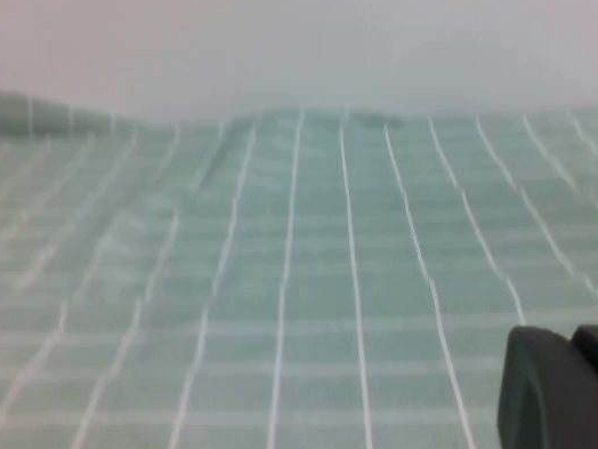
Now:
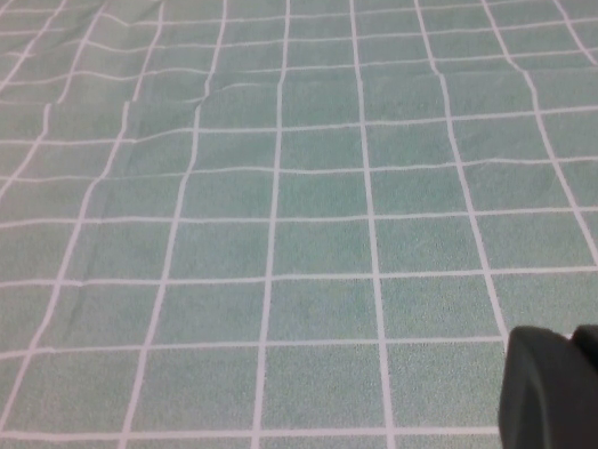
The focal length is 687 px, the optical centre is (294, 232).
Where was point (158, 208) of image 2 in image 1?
[163, 406]
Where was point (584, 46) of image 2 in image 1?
[562, 255]
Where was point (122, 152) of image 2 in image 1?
[132, 350]
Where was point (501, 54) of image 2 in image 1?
[486, 261]
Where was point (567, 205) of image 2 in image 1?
hidden
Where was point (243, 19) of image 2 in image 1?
[250, 224]
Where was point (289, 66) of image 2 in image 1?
[291, 268]
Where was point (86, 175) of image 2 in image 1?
[95, 371]
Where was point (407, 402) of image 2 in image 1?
out of view
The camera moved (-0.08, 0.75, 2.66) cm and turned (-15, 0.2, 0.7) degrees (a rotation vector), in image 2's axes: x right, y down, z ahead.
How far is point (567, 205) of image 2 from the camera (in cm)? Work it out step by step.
Match in image 1: hidden, so can't triangulate
Estimated depth ≈ 33.1 cm
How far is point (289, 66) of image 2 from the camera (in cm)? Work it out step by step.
Match in image 1: (291, 268)
Lens distortion: small
Corrected for the turn = (291, 268) rotated by (15, -0.2, -0.7) degrees = (288, 86)
Disparity in y = 86 − 66 = 20 px
Pixels from centre = 86 − 232 = -146 px
Depth = (focal length × move down − pixels from centre × move ahead) / disparity = (687 × 0.75 − (-146) × 2.66) / 20 = (515.25 − (-388.36)) / 20 = 903.61 / 20 = 45.2 cm
